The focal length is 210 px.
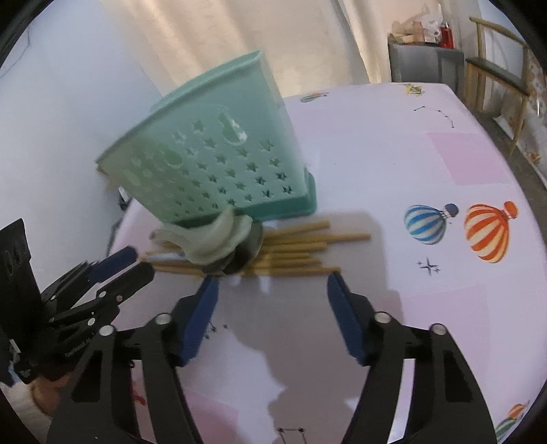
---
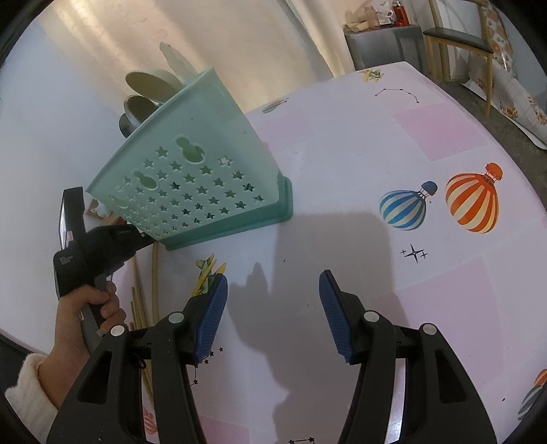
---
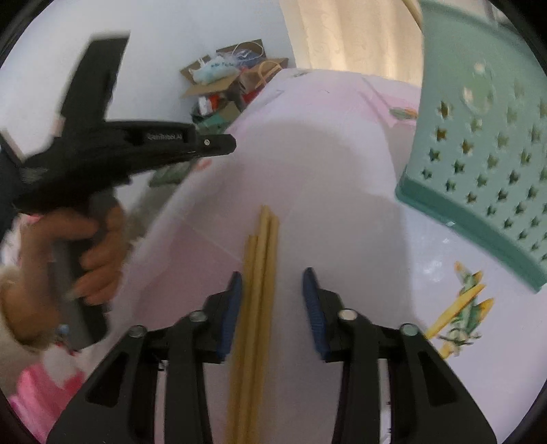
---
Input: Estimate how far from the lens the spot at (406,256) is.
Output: 125 millimetres
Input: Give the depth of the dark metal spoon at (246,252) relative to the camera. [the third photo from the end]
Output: 172 millimetres
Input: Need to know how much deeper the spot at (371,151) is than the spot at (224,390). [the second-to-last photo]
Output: 62 millimetres
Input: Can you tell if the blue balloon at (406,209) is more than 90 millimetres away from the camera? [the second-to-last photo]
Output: Yes
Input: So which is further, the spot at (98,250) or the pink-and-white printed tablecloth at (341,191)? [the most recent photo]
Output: The pink-and-white printed tablecloth at (341,191)
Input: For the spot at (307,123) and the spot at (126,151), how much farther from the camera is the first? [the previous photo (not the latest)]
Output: 149 millimetres
